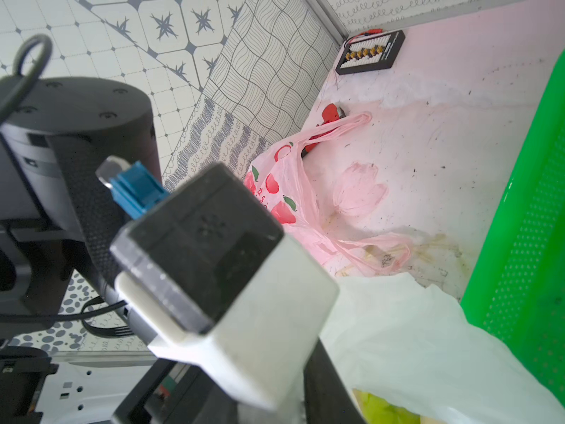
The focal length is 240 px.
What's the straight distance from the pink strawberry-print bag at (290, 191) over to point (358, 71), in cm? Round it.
32 centimeters.

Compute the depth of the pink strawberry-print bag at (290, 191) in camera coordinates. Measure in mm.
450 millimeters.

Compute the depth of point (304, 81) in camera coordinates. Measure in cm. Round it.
66 centimeters.

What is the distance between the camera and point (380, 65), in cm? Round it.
50 centimeters.

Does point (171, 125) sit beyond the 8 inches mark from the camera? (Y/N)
Y.

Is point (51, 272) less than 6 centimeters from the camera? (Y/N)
N.

